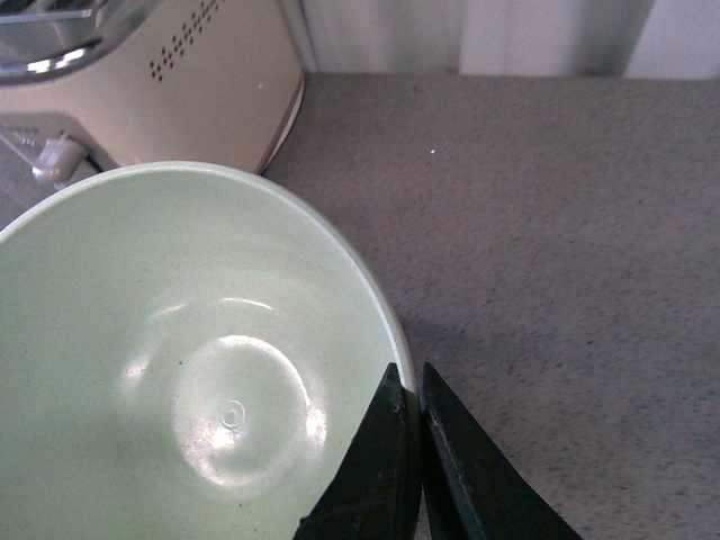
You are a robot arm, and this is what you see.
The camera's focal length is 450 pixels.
Prompt: Tell me the distance from the camera to the spot at pixel (458, 288). Report lengths in centimeters.
Response: approximately 31.9cm

Prompt: Could you estimate how far the spot at pixel (107, 376) is from the camera (centimeters)?
Response: approximately 15.1cm

Prompt: How far back from the lens is the spot at pixel (12, 313) (centimeters)?
Response: approximately 13.0cm

Prompt: Of the spot at pixel (612, 284) and the spot at pixel (37, 252), which lies nearer to the camera?
Response: the spot at pixel (37, 252)

Prompt: which of the spot at pixel (579, 324) and the spot at pixel (313, 117) does the camera see from farther away
Response: the spot at pixel (313, 117)

Prompt: Give an estimate of the distance between the spot at pixel (313, 117) and the spot at pixel (612, 284). Report lengths in centimeters.
Response: approximately 31.2cm

Prompt: Between the spot at pixel (579, 324) and the spot at pixel (37, 252), how far is it (centimeters)?
Response: approximately 28.7cm

